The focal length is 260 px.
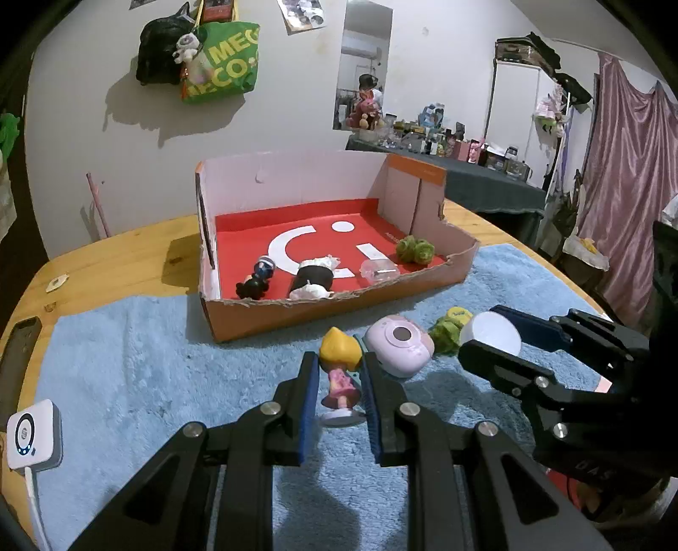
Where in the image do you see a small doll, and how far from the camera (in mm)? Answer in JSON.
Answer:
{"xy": [340, 373], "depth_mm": 115}

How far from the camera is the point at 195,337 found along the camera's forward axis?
0.191m

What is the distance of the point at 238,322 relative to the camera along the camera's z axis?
7.06 inches

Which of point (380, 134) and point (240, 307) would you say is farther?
point (380, 134)

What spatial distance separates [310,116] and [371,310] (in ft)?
4.162

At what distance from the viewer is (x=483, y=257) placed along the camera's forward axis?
0.347 m

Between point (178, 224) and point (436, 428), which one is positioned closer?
point (436, 428)

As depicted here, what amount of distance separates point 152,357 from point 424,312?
0.806ft

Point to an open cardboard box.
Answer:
[339, 305]

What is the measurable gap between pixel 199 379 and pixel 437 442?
0.165m

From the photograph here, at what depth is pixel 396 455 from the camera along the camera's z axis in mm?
64

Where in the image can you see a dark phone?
[19,352]

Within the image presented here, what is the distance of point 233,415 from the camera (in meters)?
0.146

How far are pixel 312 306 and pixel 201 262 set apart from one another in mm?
101

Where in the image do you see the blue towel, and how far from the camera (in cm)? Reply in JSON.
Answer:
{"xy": [127, 382], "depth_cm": 14.0}

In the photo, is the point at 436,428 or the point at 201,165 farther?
the point at 201,165

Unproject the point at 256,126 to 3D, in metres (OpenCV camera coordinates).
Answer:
(-0.399, -0.805, 1.017)

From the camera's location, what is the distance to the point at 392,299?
247 mm

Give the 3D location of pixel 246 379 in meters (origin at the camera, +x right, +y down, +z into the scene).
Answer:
(-0.066, 0.061, 0.169)

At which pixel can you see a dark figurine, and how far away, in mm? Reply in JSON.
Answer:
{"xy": [257, 282], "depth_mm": 219}

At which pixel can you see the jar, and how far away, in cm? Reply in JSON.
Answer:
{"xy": [494, 333], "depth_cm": 12.8}

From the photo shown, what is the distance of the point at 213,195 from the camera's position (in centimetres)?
29.5

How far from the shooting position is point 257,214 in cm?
33.7
